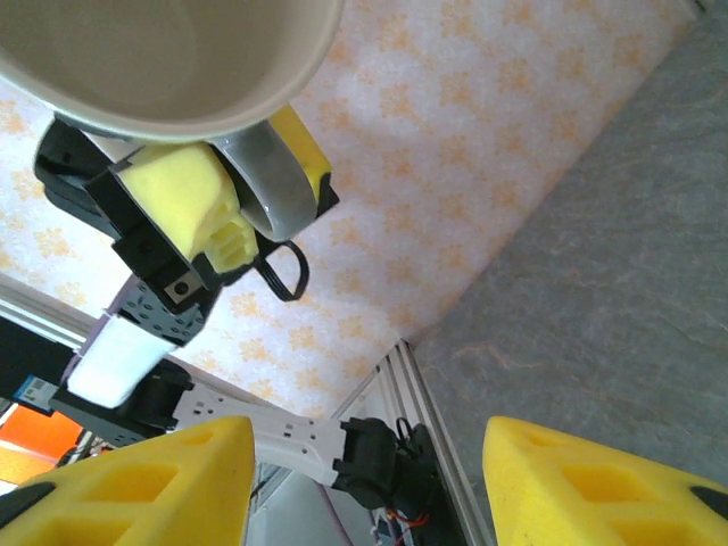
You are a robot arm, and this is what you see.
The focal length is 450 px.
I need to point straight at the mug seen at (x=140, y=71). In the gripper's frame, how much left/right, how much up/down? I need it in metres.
Left by 0.085 m, up by 0.067 m
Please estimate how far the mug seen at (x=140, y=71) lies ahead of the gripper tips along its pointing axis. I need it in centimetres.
Around 11.1 cm
